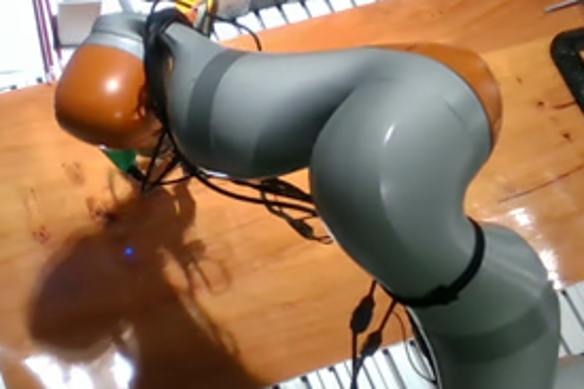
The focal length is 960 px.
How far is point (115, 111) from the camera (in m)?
1.06
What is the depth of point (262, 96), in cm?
93.4
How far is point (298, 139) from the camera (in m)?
0.94
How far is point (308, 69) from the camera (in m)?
0.93
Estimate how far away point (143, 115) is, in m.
1.08
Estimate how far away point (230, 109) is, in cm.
94.3
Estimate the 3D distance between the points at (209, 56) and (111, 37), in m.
0.16
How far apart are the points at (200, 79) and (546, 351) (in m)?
0.43
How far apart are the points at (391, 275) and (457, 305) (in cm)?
7.4
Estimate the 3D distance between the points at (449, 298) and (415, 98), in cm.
18.6
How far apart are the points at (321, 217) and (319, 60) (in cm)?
17.5
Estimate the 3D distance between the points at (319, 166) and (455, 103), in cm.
12.7
